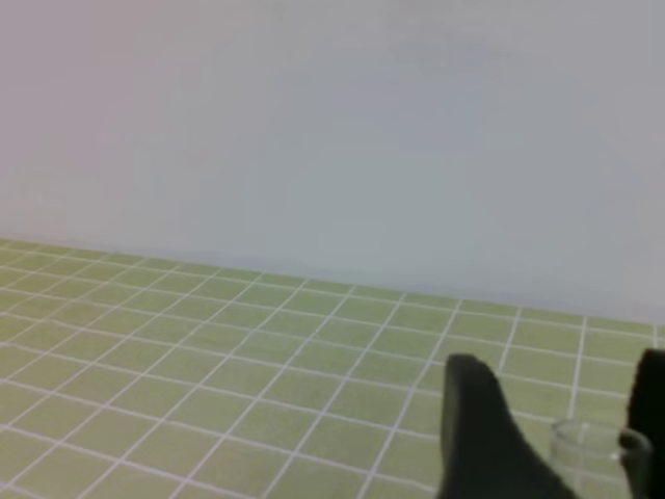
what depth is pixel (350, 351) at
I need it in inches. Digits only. 18.3
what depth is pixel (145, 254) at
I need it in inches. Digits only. 26.3
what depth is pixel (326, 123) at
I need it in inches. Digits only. 20.7
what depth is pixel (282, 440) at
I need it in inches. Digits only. 14.9
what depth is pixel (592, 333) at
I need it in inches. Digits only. 18.9
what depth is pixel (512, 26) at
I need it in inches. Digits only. 17.4
